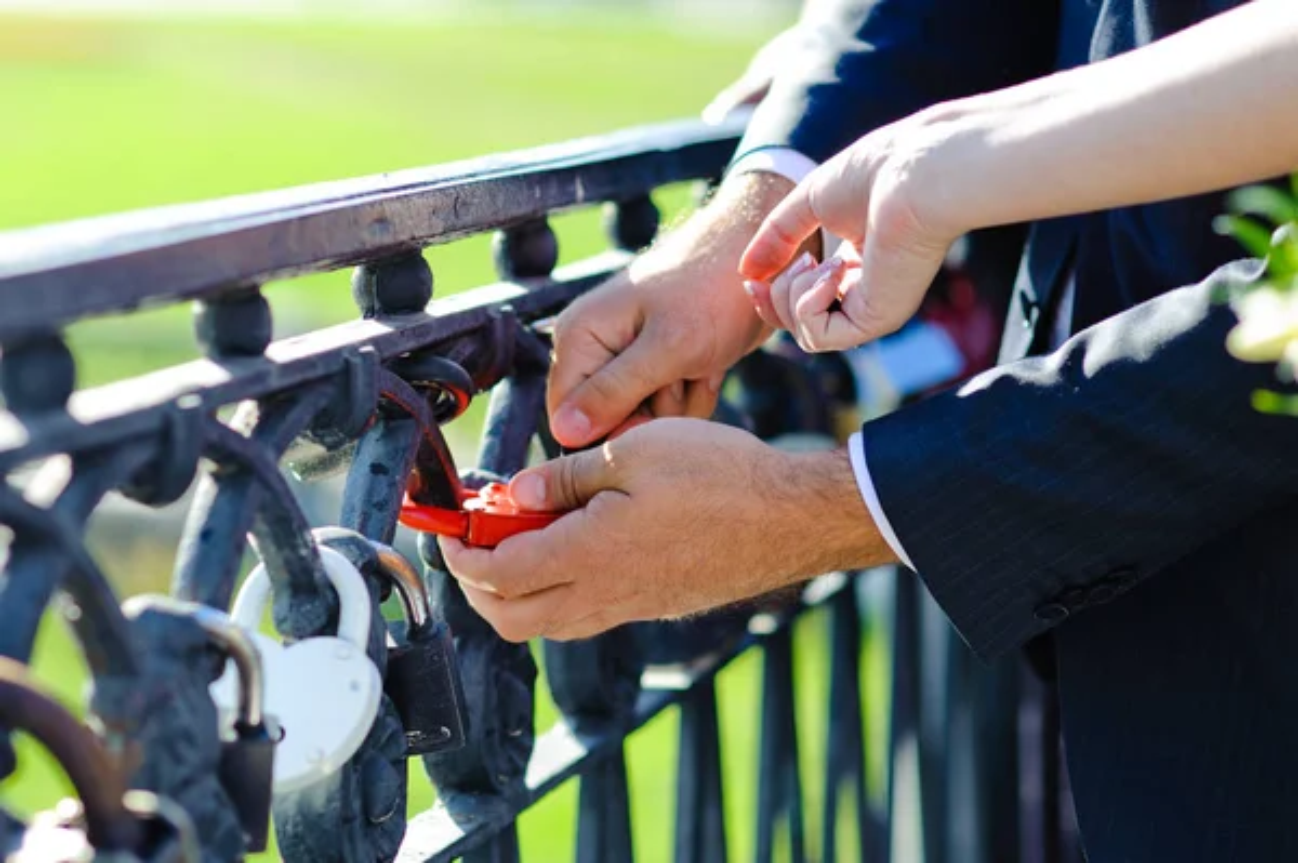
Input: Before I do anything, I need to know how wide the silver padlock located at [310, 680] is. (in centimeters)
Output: About 7.4 centimeters
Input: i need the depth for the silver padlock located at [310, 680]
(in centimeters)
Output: About 140.8 centimeters
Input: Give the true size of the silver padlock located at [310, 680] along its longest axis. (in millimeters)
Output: About 110 millimeters
